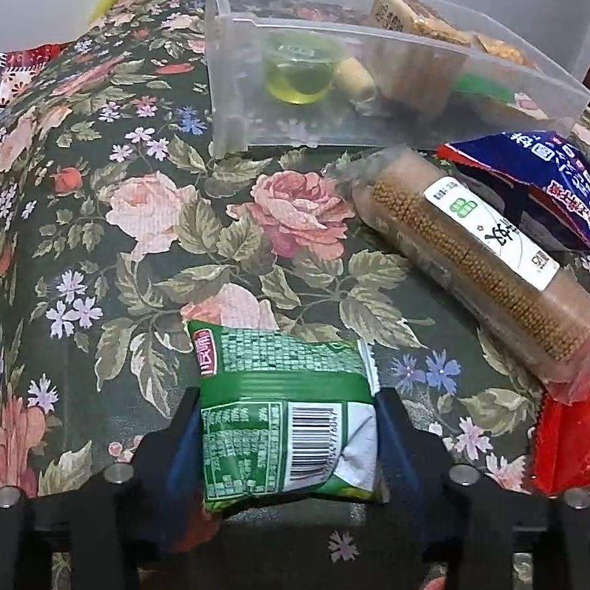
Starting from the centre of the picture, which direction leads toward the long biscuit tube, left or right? Right.
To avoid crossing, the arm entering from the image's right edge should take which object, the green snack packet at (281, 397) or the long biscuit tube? The long biscuit tube.
